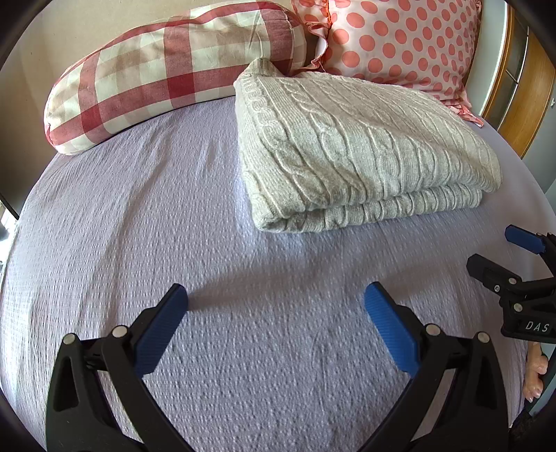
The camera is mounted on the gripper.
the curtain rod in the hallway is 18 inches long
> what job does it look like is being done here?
it looks like a blanket is being folded or tidied on a bed.
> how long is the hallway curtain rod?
18 inches
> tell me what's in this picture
black gripper fingers reach over a bed with a folded cream knit blanket and a couple of patterned pillows, and part of another gripper and a hand show at the right edge.
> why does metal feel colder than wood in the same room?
metal conducts heat away from your skin faster than wood does.
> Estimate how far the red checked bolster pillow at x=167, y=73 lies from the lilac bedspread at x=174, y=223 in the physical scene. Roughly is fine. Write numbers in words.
one hundred ninety-nine millimetres
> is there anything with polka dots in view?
yes, there's a polka dot pillow at the back.
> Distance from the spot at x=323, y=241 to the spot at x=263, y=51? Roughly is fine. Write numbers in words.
two hundred forty-five millimetres
